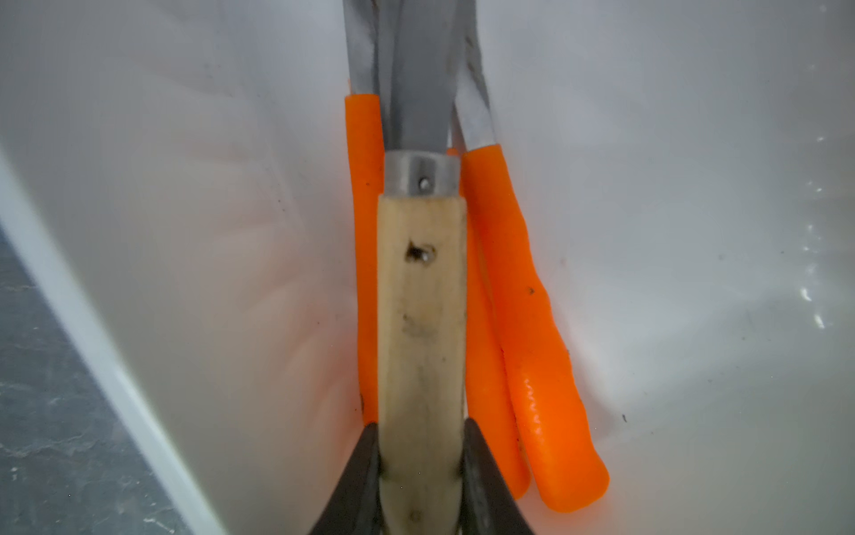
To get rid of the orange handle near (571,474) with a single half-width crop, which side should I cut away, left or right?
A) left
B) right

B

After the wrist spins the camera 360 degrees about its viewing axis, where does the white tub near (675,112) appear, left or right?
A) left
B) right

B

